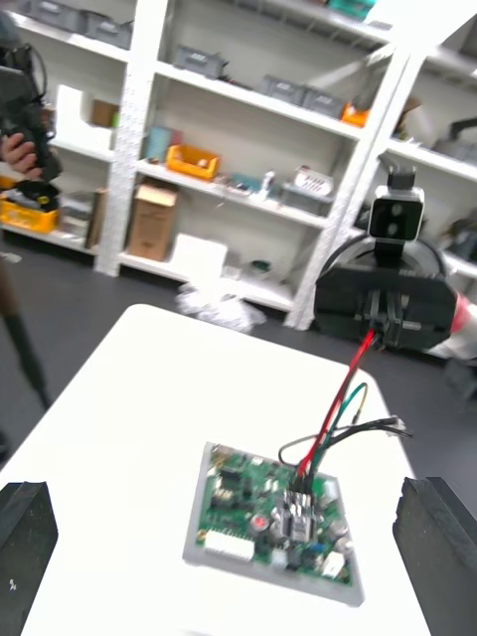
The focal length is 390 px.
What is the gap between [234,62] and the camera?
256.3cm

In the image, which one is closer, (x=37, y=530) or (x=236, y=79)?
(x=37, y=530)

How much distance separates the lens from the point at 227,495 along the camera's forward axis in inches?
18.50

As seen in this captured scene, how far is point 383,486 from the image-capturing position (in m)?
0.779

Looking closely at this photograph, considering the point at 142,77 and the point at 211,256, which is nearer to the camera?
the point at 142,77

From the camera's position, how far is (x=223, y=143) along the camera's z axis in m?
2.758

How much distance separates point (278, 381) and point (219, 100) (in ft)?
7.586

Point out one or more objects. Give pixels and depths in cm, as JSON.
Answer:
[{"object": "board", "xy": [239, 493], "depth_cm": 47.9}]

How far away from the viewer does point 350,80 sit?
263.3 centimetres

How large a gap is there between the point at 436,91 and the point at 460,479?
8.064 ft

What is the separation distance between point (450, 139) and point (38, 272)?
287.1 cm

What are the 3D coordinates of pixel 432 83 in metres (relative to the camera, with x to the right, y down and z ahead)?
(1.328, -1.565, 2.590)

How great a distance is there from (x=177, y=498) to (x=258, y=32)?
9.345 ft

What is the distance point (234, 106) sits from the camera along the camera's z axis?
8.692 ft

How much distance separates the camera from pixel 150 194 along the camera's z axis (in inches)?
102.24

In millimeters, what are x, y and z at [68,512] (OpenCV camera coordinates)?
(-235, 276, 543)

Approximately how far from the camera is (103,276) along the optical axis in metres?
2.851

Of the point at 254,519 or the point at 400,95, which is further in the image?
the point at 400,95
